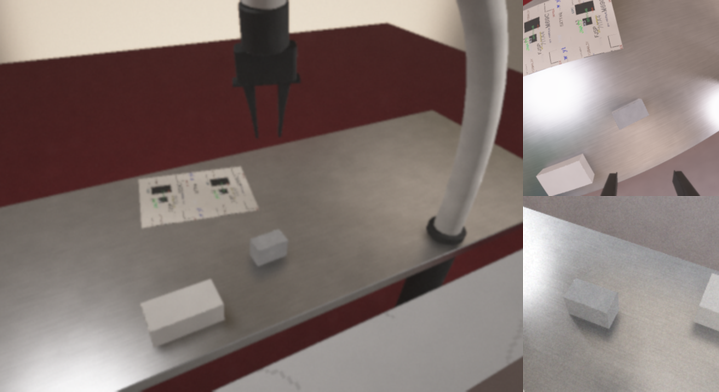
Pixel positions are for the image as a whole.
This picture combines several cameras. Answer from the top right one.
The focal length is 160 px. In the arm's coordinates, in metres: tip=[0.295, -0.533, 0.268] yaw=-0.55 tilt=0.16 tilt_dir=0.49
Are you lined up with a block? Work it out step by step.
Block: pixel (630, 113)
Going straight down, the gripper lands at: (624, 118)
Error right in the image ~ 0.013 m
Error up in the image ~ 0.011 m
Image right, in the arm's axes = (cos(yaw), sin(yaw)) = (cos(-0.55), sin(-0.55)) = (0.853, -0.523)
Image up, in the arm's axes = (-sin(yaw), cos(yaw)) = (0.523, 0.853)
Move = error right * image right + error up * image up = 0.013 * (0.853, -0.523) + 0.011 * (0.523, 0.853) = (0.017, 0.003) m
New position = tip + move = (0.295, -0.533) + (0.017, 0.003) = (0.312, -0.530) m
Length of the move = sqrt(0.017**2 + 0.003**2) = 0.017 m
Lined up (within 0.02 m)? 0.017 < 0.02, so yes
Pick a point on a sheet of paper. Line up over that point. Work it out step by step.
Sheet of paper: pixel (564, 33)
Going straight down, the gripper lands at: (624, 118)
Error right in the image ~ -0.157 m
Error up in the image ~ 0.218 m
Image right, in the arm's axes = (cos(yaw), sin(yaw)) = (cos(-0.55), sin(-0.55)) = (0.853, -0.523)
Image up, in the arm's axes = (-sin(yaw), cos(yaw)) = (0.523, 0.853)
Move = error right * image right + error up * image up = -0.157 * (0.853, -0.523) + 0.218 * (0.523, 0.853) = (-0.020, 0.268) m
New position = tip + move = (0.295, -0.533) + (-0.020, 0.268) = (0.275, -0.265) m
Length of the move = sqrt((-0.020)**2 + 0.268**2) = 0.269 m
Lined up already (within 0.02 m)? 0.269 >= 0.02, so no
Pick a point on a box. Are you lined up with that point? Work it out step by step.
Box: pixel (566, 176)
Going straight down, the gripper lands at: (624, 118)
Error right in the image ~ -0.145 m
Error up in the image ~ -0.145 m
Image right, in the arm's axes = (cos(yaw), sin(yaw)) = (cos(-0.55), sin(-0.55)) = (0.853, -0.523)
Image up, in the arm's axes = (-sin(yaw), cos(yaw)) = (0.523, 0.853)
Move = error right * image right + error up * image up = -0.145 * (0.853, -0.523) + (-0.145) * (0.523, 0.853) = (-0.200, -0.048) m
New position = tip + move = (0.295, -0.533) + (-0.200, -0.048) = (0.095, -0.581) m
Length of the move = sqrt((-0.200)**2 + (-0.048)**2) = 0.206 m
Lined up (within 0.02 m)? 0.206 >= 0.02, so no
